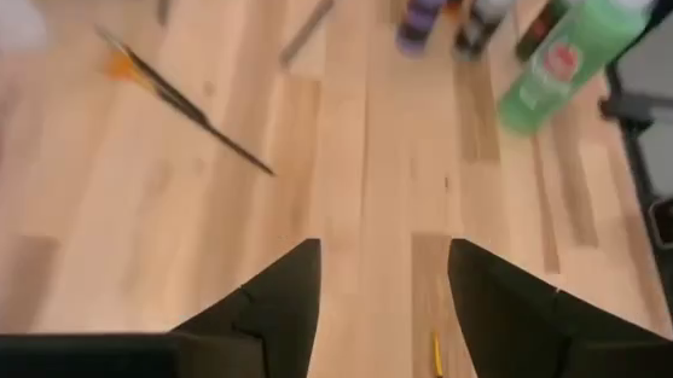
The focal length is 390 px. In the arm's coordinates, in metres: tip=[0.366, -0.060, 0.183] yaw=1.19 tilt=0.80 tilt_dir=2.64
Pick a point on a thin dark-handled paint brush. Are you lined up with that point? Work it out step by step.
Thin dark-handled paint brush: pixel (128, 68)
Where the gripper would land, going straight down: (338, 327)
Offset right in the image ~ -0.195 m
Offset up in the image ~ 0.216 m
Image right, in the arm's axes = (cos(yaw), sin(yaw)) = (cos(1.19), sin(1.19)) = (0.372, 0.928)
Image up, in the arm's axes = (-sin(yaw), cos(yaw)) = (-0.928, 0.372)
Move = offset right * image right + offset up * image up = -0.195 * (0.372, 0.928) + 0.216 * (-0.928, 0.372) = (-0.273, -0.101) m
Goal = tip + move = (0.366, -0.060) + (-0.273, -0.101) = (0.093, -0.161) m
Distance to move = sqrt((-0.273)**2 + (-0.101)**2) = 0.291 m
Lined up (within 0.02 m)? 0.291 >= 0.02, so no
